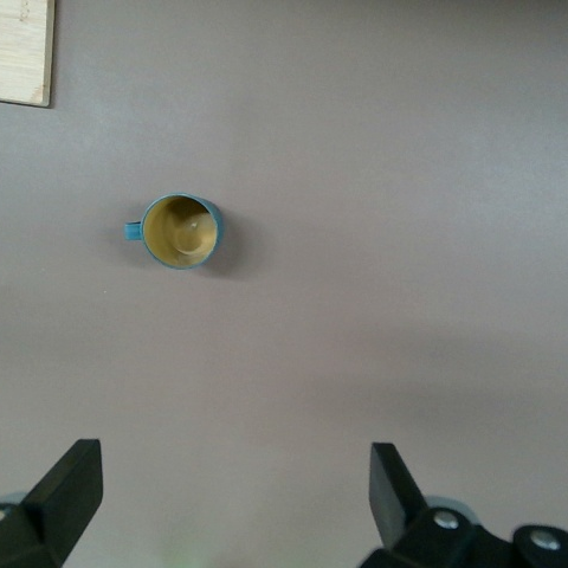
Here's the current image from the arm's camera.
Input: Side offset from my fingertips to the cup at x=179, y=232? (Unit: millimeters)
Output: left by 100 millimeters
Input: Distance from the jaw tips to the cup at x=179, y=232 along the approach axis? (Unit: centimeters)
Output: around 42.7 centimeters
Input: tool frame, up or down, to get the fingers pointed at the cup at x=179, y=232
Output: up
